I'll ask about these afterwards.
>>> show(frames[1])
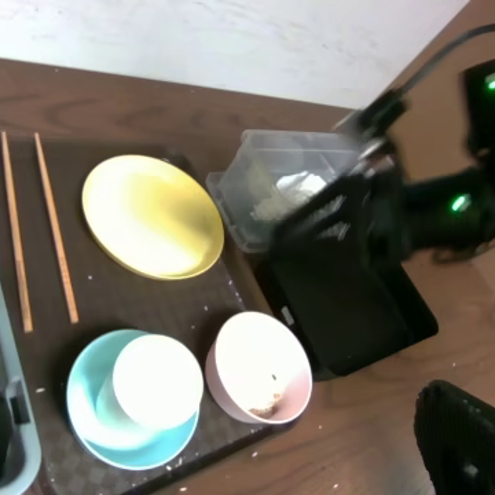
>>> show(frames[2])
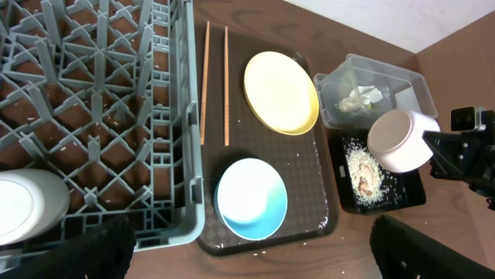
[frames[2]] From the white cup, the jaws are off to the left as seen in the photo.
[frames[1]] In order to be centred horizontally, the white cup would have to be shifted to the right.
